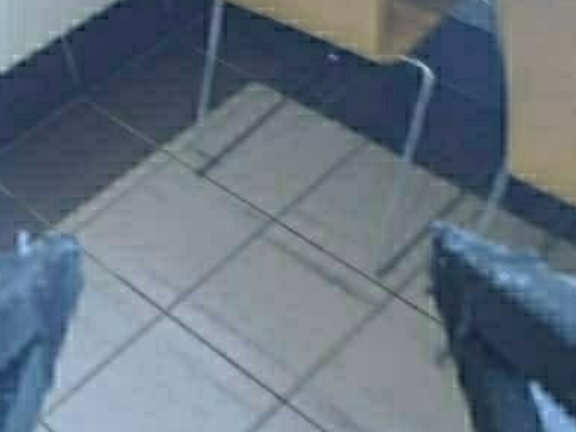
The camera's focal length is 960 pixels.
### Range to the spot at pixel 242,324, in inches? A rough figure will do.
62 inches

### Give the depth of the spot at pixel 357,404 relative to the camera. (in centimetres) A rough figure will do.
146 centimetres

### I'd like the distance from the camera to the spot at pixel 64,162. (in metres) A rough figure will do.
1.83 metres

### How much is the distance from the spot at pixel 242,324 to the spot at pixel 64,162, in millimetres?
517 millimetres

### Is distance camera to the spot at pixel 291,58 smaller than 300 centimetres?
yes

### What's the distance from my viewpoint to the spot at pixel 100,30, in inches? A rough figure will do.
76 inches

